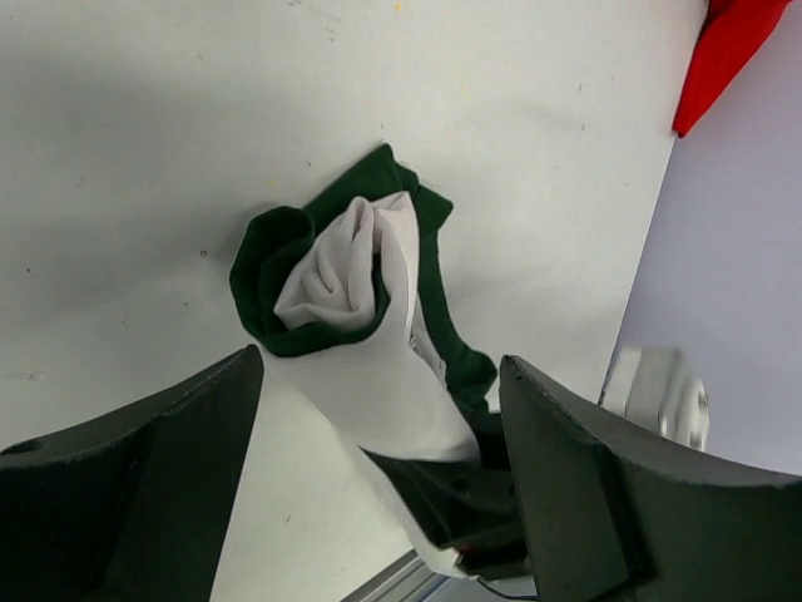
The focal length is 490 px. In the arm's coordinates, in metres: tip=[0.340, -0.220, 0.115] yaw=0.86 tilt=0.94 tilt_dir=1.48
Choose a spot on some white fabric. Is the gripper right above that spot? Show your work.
White fabric: at (382, 398)
Going straight down, the gripper lands at: (213, 282)
Offset right in the image ≈ 0.028 m
Offset up in the image ≈ -0.039 m
Image right, in the arm's axes = (cos(yaw), sin(yaw)) = (cos(0.86), sin(0.86)) = (0.652, 0.758)
Image up, in the arm's axes = (-sin(yaw), cos(yaw)) = (-0.758, 0.652)
Move = offset right × image right + offset up × image up = 0.028 × (0.652, 0.758) + (-0.039) × (-0.758, 0.652) = (0.048, -0.004) m
New position = tip + move = (0.340, -0.220) + (0.048, -0.004) = (0.388, -0.224) m
Length of the move = √(0.048² + (-0.004)²) = 0.048 m
Lined up (within 0.02 m)? 0.048 ≥ 0.02, so no
